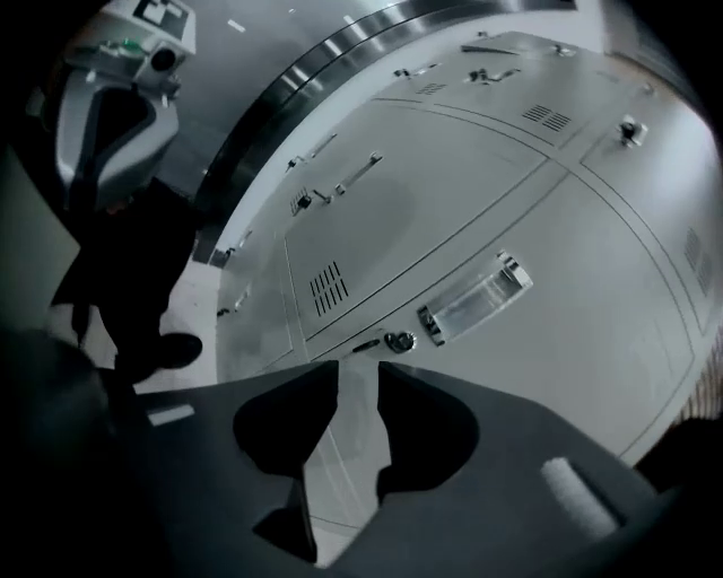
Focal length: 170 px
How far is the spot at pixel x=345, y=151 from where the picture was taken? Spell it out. Thirty-five centimetres.
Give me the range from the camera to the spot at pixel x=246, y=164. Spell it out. Forty-four centimetres.
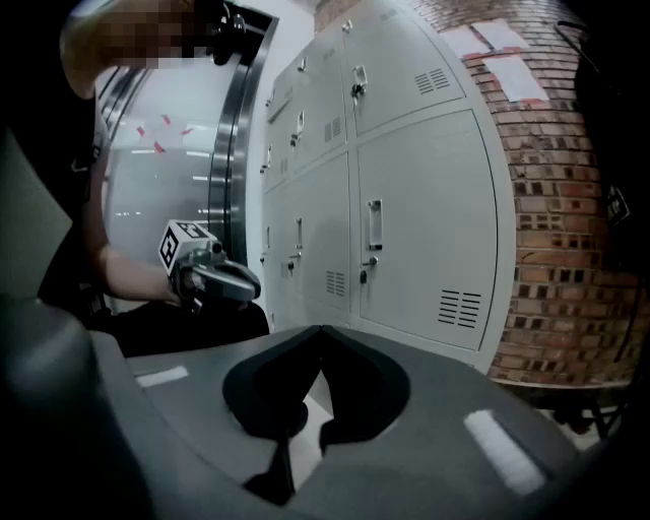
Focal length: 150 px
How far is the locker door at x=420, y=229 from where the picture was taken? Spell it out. Twenty-five centimetres.
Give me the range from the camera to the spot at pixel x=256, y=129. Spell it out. Seventy-one centimetres.
